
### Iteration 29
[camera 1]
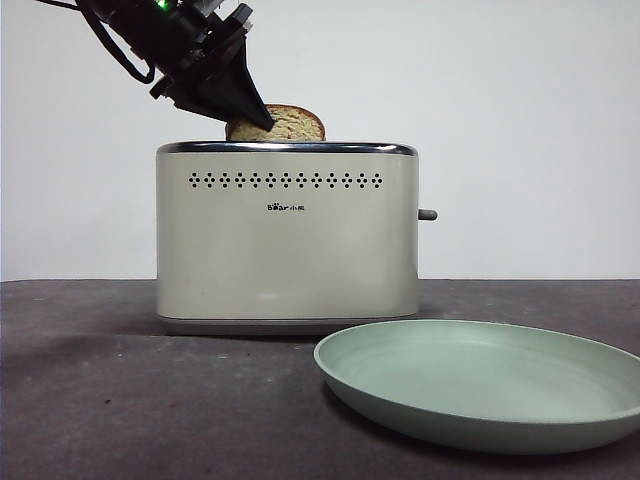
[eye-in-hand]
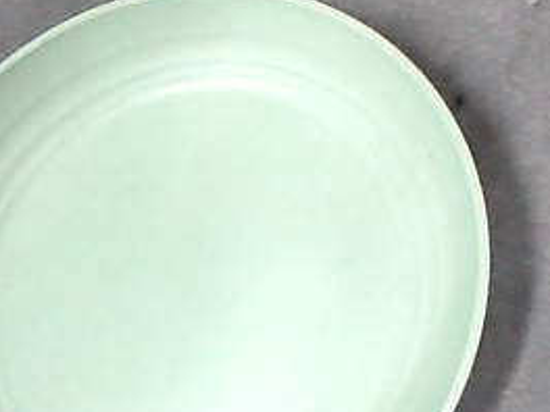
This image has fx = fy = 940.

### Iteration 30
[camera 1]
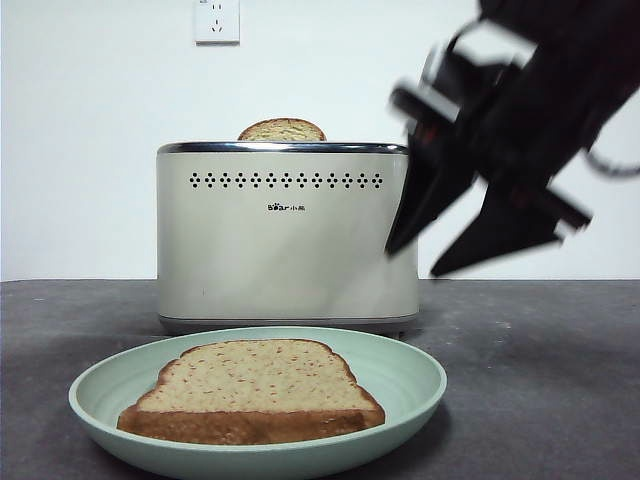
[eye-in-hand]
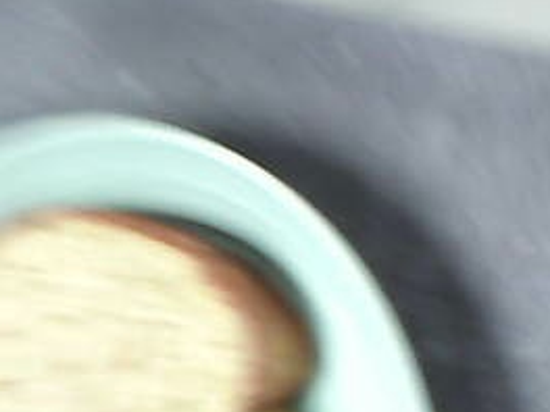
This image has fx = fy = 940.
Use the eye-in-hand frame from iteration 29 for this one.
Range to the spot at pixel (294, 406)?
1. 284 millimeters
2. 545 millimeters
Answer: 1
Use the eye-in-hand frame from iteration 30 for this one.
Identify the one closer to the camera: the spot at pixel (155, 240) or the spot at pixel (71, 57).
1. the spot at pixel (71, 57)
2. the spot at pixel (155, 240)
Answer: 2
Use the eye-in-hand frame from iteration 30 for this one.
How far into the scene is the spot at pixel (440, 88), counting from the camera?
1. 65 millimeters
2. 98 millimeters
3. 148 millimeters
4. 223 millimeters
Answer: 4
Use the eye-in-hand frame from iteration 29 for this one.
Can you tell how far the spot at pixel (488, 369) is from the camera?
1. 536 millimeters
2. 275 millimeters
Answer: 2
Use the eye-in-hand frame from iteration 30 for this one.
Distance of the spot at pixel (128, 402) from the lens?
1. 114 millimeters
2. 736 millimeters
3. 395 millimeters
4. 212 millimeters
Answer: 4
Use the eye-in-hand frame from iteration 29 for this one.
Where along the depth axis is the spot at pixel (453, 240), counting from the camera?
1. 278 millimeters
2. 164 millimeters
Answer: 1
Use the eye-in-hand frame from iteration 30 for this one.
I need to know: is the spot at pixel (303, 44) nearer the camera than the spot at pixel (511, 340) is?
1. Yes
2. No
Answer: 2
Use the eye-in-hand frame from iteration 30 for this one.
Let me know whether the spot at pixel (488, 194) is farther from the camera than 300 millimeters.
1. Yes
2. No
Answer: 2
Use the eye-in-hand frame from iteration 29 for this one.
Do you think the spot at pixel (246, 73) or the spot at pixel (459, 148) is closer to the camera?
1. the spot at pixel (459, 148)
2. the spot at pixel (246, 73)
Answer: 1
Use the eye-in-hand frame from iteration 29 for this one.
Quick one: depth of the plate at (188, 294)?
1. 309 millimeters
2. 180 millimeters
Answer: 1
